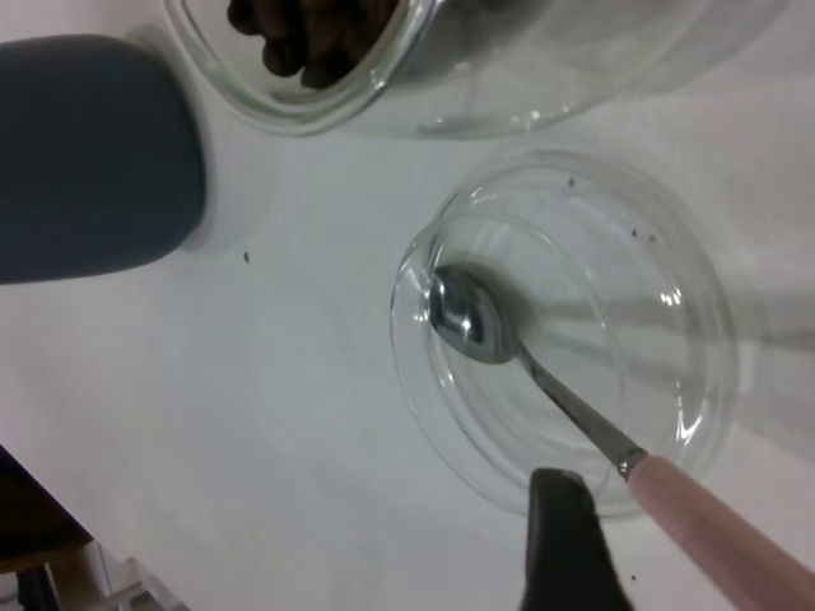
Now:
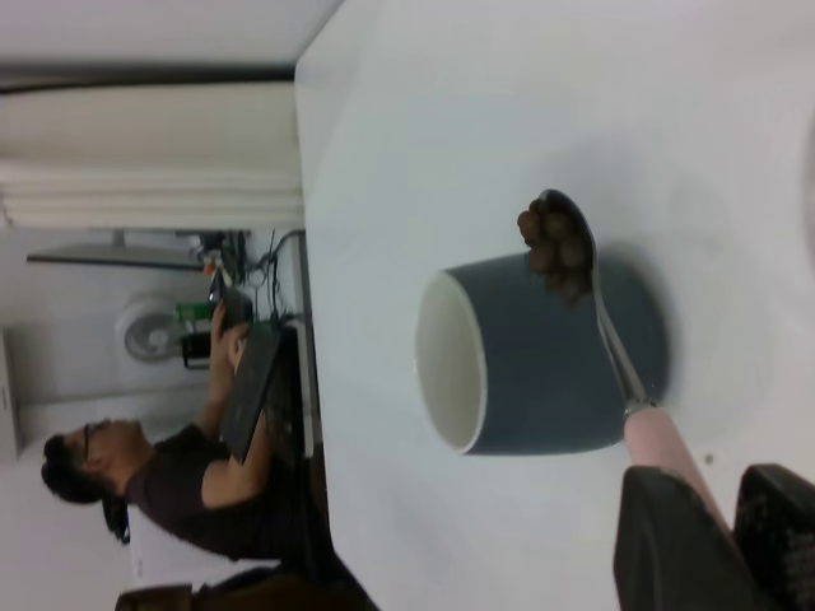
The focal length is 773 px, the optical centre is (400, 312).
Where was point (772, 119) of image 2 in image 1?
out of view
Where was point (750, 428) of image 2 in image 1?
[276, 219]
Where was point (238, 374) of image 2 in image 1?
out of view
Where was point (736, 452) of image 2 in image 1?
[270, 246]
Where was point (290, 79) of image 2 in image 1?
out of view
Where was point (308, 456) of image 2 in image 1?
out of view
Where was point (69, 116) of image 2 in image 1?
out of view
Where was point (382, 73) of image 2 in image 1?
out of view
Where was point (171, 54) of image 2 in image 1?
out of view
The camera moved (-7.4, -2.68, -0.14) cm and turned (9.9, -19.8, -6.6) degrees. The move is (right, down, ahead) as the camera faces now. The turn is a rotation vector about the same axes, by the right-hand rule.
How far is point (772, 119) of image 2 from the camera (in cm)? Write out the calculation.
Same point in image 1: out of view, so can't triangulate
Depth ≈ 26.8 cm
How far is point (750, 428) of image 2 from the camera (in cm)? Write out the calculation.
Same point in image 1: (276, 219)
Lens distortion: small
Without the rotation = (276, 219) rotated by (-9.9, 19.8, 6.6) degrees = (550, 356)
Disparity in x = 550 − 750 = -200 px
Pixels from centre = 550 − 400 = 150 px
Depth = (focal length × move right − pixels from centre × move ahead) ÷ disparity = (773 × (-7.4) − 150 × (-0.14)) ÷ (-200) = (-5720.2 − (-21)) ÷ (-200) = -5699.2 ÷ (-200) = 28.5 cm
